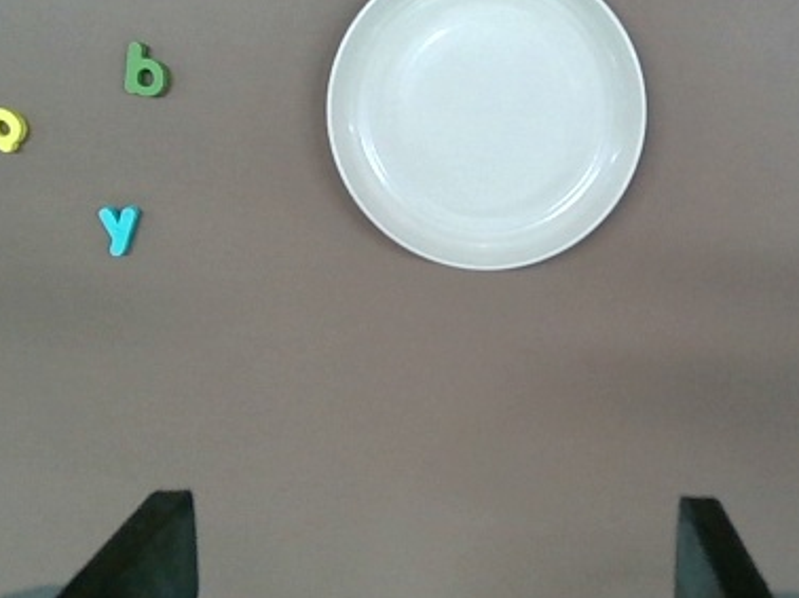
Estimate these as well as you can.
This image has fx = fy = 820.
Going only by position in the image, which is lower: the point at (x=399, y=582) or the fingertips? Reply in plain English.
The point at (x=399, y=582) is lower in the image.
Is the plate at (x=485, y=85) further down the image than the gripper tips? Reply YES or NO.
NO.
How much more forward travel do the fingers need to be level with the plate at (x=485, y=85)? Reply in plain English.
The axial distance from the jaws to the plate at (x=485, y=85) is 376 millimetres.
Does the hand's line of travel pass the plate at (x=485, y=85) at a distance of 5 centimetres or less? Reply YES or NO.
NO.
